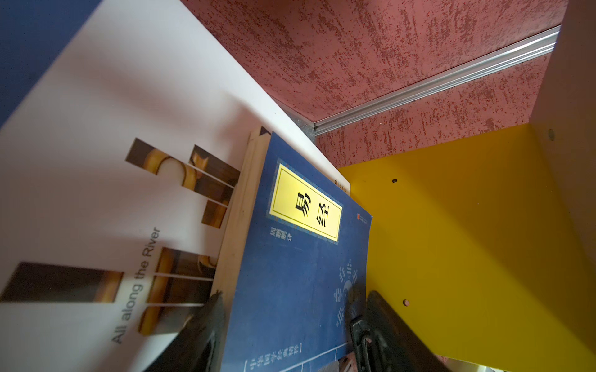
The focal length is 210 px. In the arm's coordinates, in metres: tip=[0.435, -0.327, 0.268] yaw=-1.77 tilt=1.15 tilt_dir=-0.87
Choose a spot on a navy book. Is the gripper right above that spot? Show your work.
Navy book: pixel (297, 258)
Spot straight below the gripper: (259, 301)
Gap right in the image ≈ 0.032 m
Gap up in the image ≈ 0.020 m
Image right, in the arm's axes = (cos(yaw), sin(yaw)) = (cos(-1.77), sin(-1.77)) = (-0.198, -0.980)
Image up, in the arm's axes = (-sin(yaw), cos(yaw)) = (0.980, -0.198)
Move = gap right × image right + gap up × image up = 0.032 × (-0.198, -0.980) + 0.020 × (0.980, -0.198) = (0.013, -0.035) m
Goal = tip + move = (0.435, -0.327) + (0.013, -0.035) = (0.448, -0.362) m
Length of the move = √(0.013² + (-0.035)²) = 0.037 m
Lined up (within 0.02 m)? 0.037 ≥ 0.02, so no
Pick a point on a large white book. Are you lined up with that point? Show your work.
Large white book: pixel (97, 161)
Spot straight below the gripper: (259, 301)
Gap right in the image ≈ -0.070 m
Gap up in the image ≈ 0.052 m
Image right, in the arm's axes = (cos(yaw), sin(yaw)) = (cos(-1.77), sin(-1.77)) = (-0.198, -0.980)
Image up, in the arm's axes = (-sin(yaw), cos(yaw)) = (0.980, -0.198)
Move = gap right × image right + gap up × image up = -0.070 × (-0.198, -0.980) + 0.052 × (0.980, -0.198) = (0.065, 0.058) m
Goal = tip + move = (0.435, -0.327) + (0.065, 0.058) = (0.500, -0.269) m
Length of the move = √(0.065² + 0.058²) = 0.087 m
Lined up (within 0.02 m)? 0.087 ≥ 0.02, so no
